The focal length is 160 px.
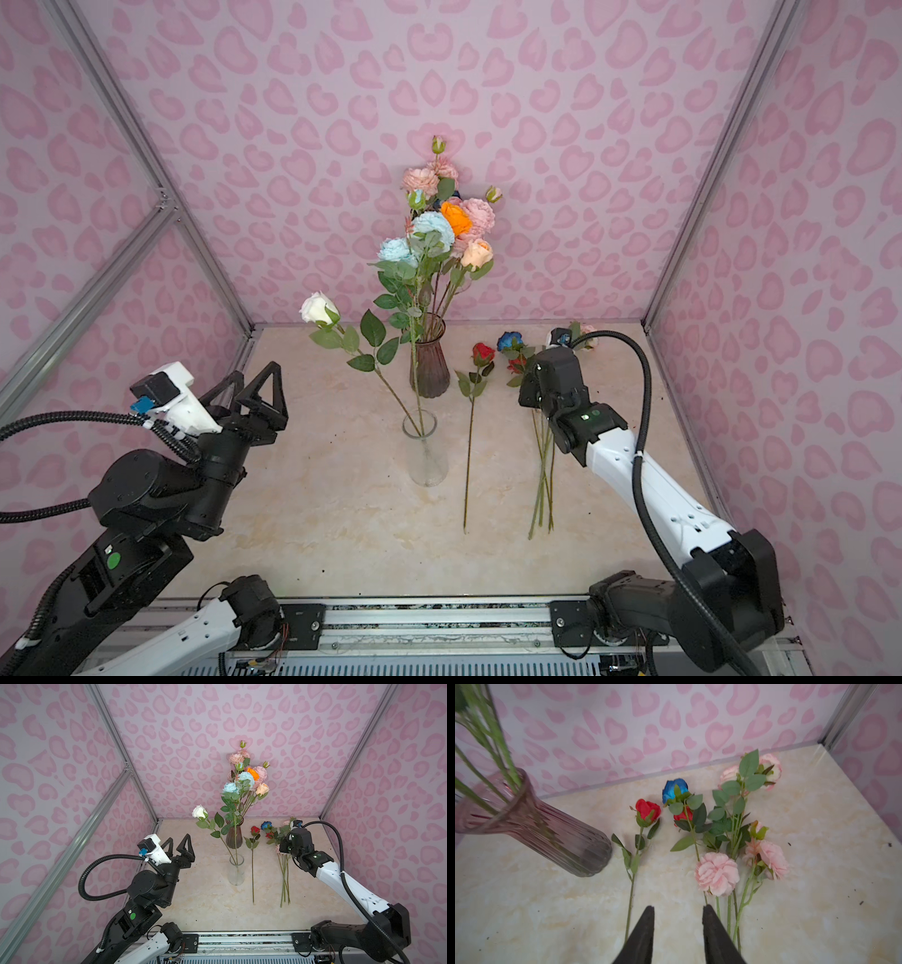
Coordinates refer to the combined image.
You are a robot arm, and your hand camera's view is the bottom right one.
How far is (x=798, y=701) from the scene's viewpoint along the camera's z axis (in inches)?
14.20

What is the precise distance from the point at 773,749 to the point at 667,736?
308mm

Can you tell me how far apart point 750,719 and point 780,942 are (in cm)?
44.3

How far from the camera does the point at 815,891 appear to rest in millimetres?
266

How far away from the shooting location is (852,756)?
39.0 cm

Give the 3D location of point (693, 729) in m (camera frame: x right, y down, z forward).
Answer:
(0.043, -0.230, 0.404)

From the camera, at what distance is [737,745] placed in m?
0.443

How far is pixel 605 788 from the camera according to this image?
1.604 ft

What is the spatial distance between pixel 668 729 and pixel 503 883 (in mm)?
553

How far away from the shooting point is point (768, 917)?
261 millimetres

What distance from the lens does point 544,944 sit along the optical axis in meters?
0.306

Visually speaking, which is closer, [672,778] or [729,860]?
[729,860]

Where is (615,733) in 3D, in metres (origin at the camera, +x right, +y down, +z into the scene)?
(-0.157, -0.219, 0.401)

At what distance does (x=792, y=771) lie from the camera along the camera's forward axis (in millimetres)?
389

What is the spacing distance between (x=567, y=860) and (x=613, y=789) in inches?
9.84

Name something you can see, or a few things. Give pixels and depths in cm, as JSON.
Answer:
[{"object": "loose flowers", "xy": [724, 825], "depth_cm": 34.5}]

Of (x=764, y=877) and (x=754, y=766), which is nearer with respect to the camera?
(x=764, y=877)

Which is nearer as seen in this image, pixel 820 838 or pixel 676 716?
pixel 820 838
